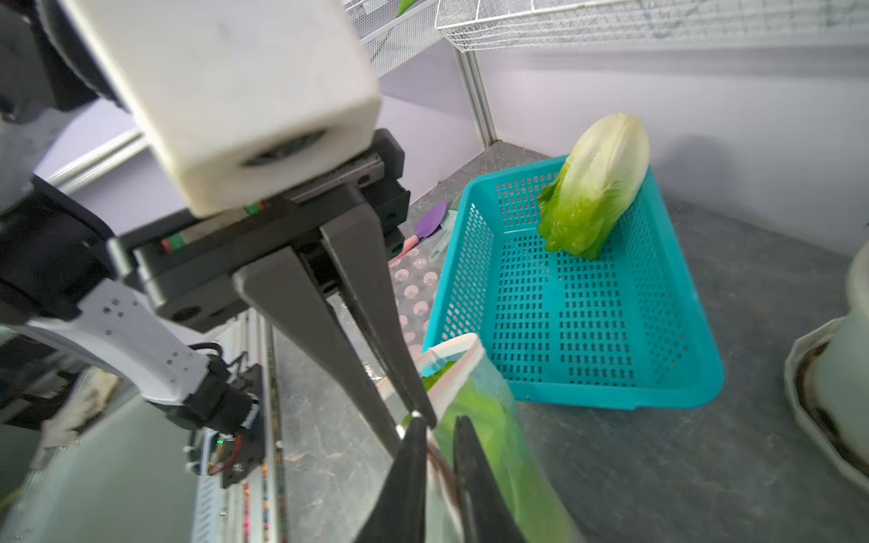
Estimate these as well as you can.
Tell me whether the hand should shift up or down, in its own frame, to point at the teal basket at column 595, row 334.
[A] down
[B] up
A
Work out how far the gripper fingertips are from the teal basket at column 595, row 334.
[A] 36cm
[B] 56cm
A
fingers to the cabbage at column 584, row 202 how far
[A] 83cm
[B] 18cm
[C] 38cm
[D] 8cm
C
